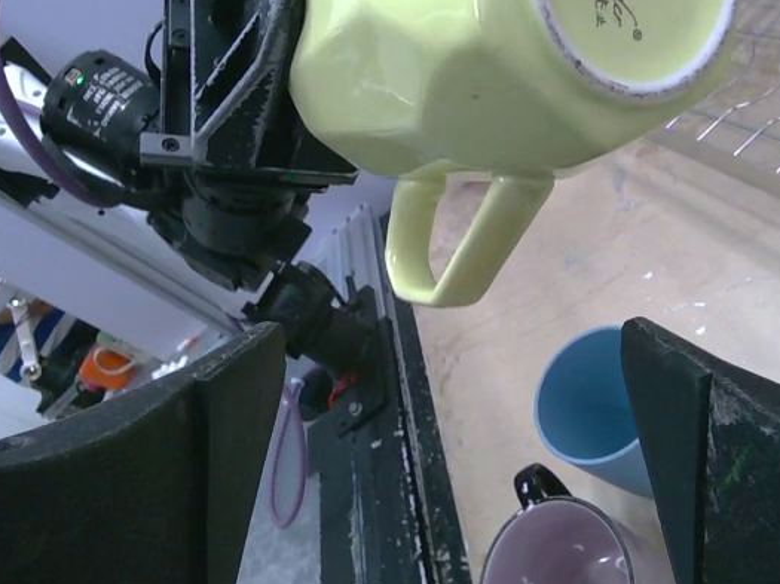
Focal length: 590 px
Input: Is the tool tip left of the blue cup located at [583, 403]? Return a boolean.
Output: true
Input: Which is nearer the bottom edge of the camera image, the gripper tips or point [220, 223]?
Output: the gripper tips
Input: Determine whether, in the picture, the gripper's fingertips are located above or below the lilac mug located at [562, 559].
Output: above
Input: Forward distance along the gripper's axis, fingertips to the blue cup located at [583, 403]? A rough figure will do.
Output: 3 in
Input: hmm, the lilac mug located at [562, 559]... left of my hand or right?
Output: right
